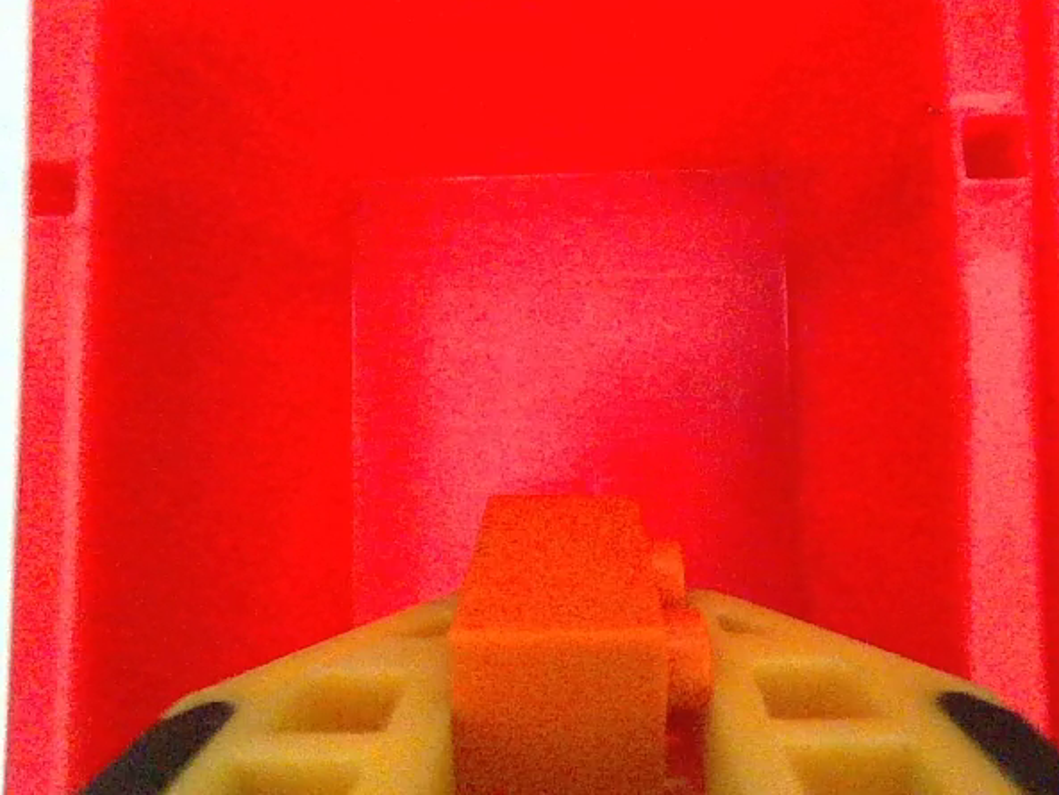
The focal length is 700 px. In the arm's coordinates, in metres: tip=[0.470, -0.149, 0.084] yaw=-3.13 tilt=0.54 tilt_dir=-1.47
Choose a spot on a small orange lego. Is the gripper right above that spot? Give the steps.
Small orange lego: pixel (545, 626)
Where the gripper would land: (584, 626)
Gap right in the picture ≈ -0.002 m
Gap up in the picture ≈ 0.008 m
Picture right, in the arm's axes = (cos(yaw), sin(yaw)) = (cos(-3.13), sin(-3.13)) = (-1.000, -0.012)
Picture up, in the arm's axes = (-sin(yaw), cos(yaw)) = (0.012, -1.000)
Move = gap right × picture right + gap up × picture up = -0.002 × (-1.000, -0.012) + 0.008 × (0.012, -1.000) = (0.002, -0.008) m
New position = tip + move = (0.470, -0.149) + (0.002, -0.008) = (0.472, -0.157) m
Distance to move = √(0.002² + (-0.008)²) = 0.008 m
Lined up (within 0.02 m)? 0.008 < 0.02, so yes
